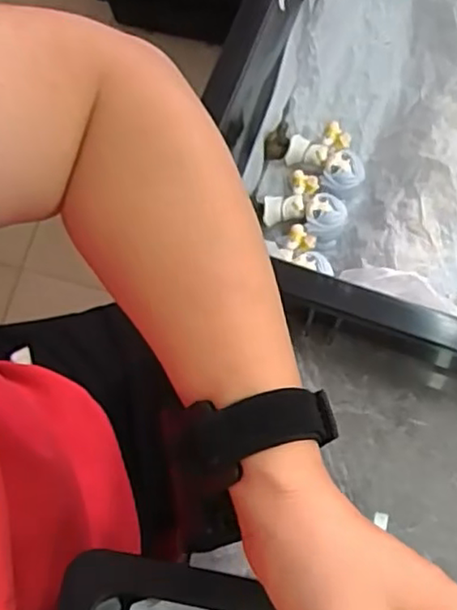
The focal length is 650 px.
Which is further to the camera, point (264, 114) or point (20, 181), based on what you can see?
point (264, 114)

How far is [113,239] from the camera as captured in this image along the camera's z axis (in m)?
0.28

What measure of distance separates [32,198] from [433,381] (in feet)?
0.80

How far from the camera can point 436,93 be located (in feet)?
1.35

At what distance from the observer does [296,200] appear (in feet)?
1.30

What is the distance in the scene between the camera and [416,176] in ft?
1.29

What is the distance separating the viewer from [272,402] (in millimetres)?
240

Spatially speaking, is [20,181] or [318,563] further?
[20,181]

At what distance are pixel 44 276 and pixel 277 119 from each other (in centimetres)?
96.6

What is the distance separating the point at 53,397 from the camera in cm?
47.4

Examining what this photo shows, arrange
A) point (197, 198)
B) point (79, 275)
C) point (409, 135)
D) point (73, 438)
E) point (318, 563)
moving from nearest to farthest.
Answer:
point (318, 563) < point (197, 198) < point (409, 135) < point (73, 438) < point (79, 275)

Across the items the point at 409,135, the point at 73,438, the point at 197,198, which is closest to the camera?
the point at 197,198

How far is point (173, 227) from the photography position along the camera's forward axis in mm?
265

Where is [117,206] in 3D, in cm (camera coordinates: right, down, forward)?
(-4.4, -3.9, 27.2)

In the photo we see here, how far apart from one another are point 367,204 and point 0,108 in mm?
229

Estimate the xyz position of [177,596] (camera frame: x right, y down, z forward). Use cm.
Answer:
(-2.3, 12.9, 27.5)

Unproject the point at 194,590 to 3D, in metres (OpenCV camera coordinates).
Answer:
(-0.016, 0.126, 0.275)

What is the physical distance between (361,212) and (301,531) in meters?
0.25

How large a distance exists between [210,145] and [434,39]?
0.678ft

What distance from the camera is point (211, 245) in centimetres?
26.4

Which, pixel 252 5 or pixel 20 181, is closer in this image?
pixel 20 181

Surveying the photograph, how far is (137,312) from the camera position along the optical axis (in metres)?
0.29

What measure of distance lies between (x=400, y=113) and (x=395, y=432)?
0.20 metres
